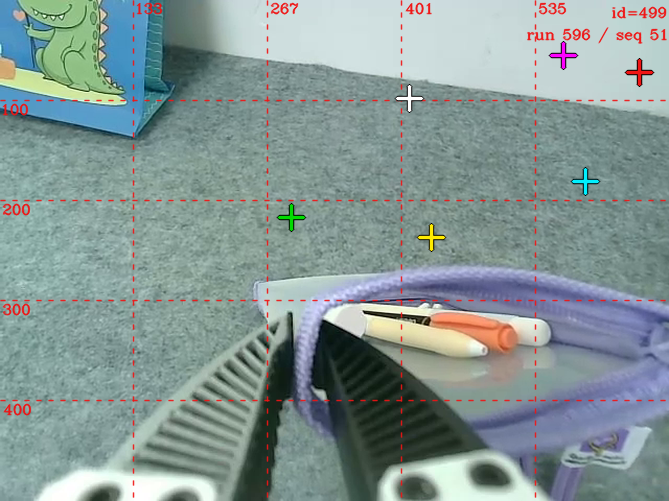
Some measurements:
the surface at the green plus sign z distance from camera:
366 mm.
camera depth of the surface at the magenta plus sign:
441 mm.
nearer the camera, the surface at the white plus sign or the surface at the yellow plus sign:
The surface at the yellow plus sign.
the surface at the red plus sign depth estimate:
441 mm.
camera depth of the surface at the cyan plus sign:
405 mm.
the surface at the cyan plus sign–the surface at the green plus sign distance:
253 mm.
